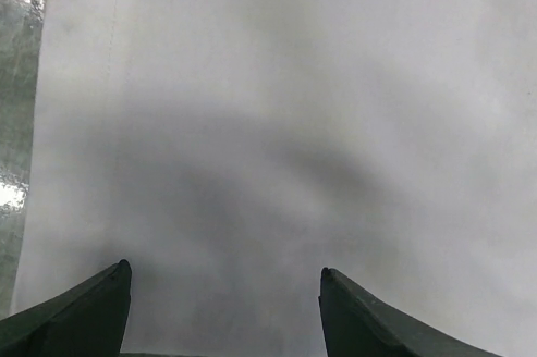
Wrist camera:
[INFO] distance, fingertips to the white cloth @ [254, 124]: 5 cm
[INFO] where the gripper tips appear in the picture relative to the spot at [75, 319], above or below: above
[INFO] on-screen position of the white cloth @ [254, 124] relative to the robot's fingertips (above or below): above
